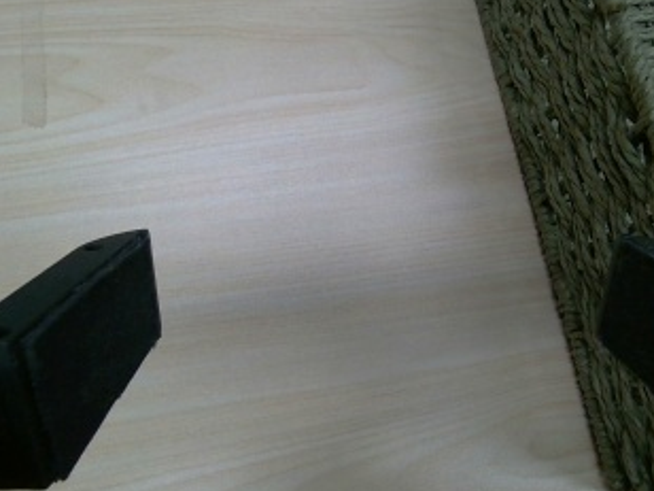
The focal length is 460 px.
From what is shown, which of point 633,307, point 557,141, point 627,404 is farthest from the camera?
point 557,141

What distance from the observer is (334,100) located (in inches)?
8.46

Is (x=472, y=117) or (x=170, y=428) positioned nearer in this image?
(x=170, y=428)

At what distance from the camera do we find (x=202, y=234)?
0.641 ft

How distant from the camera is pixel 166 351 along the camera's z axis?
183mm

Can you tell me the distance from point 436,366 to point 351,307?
0.138ft

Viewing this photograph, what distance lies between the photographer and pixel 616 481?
17.1 cm

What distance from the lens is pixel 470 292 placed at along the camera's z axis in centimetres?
19.5

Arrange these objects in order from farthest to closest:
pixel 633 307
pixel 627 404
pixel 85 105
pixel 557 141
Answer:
pixel 85 105 > pixel 557 141 > pixel 627 404 > pixel 633 307

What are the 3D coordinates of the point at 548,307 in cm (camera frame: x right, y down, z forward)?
(9.6, 2.7, 19.5)

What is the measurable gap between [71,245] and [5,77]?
0.086 metres

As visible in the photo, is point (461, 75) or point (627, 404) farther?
point (461, 75)

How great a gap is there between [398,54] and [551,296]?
0.134 meters

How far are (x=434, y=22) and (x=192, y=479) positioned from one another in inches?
9.12

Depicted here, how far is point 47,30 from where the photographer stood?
217 millimetres

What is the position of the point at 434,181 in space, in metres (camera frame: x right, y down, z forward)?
(0.049, -0.029, 0.207)

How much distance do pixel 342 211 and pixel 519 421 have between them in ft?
0.370

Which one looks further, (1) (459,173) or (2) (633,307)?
(1) (459,173)

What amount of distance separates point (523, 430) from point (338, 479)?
76 mm

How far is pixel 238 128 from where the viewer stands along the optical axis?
0.685 feet

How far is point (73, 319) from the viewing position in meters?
0.066

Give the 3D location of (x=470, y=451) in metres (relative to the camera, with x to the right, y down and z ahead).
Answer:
(0.057, 0.081, 0.178)

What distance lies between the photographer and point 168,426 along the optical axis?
0.176m
